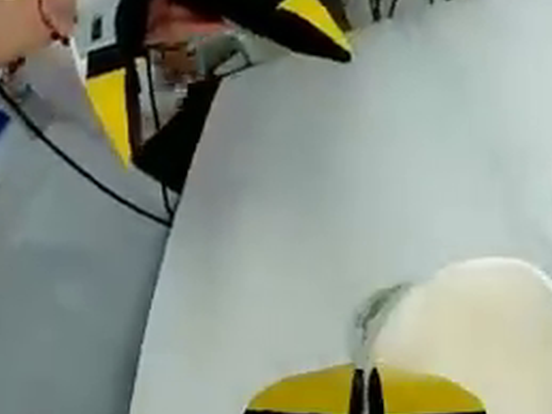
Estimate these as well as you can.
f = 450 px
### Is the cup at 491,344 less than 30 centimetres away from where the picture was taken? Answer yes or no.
Yes.

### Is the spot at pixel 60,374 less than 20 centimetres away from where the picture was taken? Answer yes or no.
No.

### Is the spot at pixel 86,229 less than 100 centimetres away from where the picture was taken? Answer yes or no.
Yes.

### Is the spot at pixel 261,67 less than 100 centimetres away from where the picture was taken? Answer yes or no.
Yes.

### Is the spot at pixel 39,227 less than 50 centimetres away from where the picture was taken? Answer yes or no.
Yes.

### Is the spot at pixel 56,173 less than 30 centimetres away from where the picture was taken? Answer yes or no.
No.

